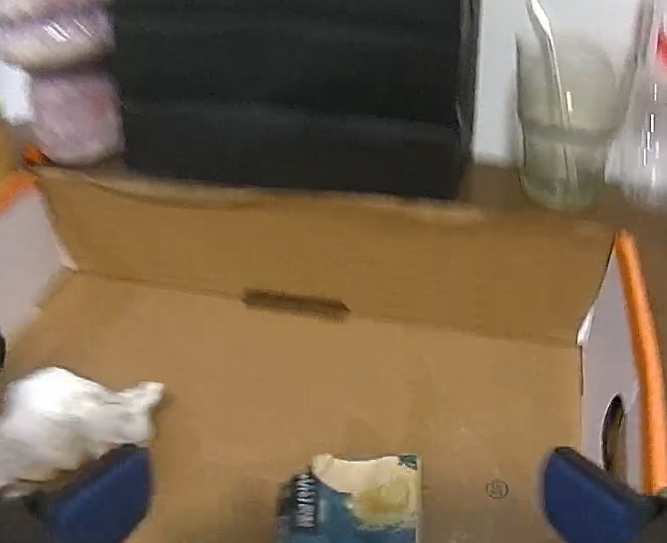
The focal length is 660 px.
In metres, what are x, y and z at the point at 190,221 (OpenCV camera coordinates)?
(-0.078, -0.028, 0.354)

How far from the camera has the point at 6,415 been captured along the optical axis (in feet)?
0.85

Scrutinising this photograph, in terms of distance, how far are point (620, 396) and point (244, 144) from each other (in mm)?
316

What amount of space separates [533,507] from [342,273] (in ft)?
0.50

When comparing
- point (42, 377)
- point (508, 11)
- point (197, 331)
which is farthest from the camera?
point (508, 11)

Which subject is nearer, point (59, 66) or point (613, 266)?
point (613, 266)

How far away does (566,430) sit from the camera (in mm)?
288

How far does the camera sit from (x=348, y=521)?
0.23 meters

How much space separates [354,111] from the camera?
1.395 ft

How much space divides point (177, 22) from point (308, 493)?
0.34m

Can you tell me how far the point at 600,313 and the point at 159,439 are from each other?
0.709 ft

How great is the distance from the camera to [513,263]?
31.5 cm

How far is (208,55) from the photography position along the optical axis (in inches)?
17.21

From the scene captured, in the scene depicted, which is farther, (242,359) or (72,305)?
(72,305)

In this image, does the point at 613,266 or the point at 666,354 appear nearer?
the point at 613,266

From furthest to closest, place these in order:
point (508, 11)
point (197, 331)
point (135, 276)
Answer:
point (508, 11) → point (135, 276) → point (197, 331)

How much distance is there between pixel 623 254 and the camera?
0.28 metres

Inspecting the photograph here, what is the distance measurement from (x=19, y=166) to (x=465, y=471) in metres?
0.45

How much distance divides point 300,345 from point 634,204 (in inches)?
11.26

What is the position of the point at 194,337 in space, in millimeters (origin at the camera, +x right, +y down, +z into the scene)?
(-75, 35, 351)

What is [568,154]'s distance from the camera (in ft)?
1.46

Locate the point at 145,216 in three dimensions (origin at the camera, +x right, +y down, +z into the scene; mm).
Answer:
(-105, -31, 361)

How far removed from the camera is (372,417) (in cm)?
30.1
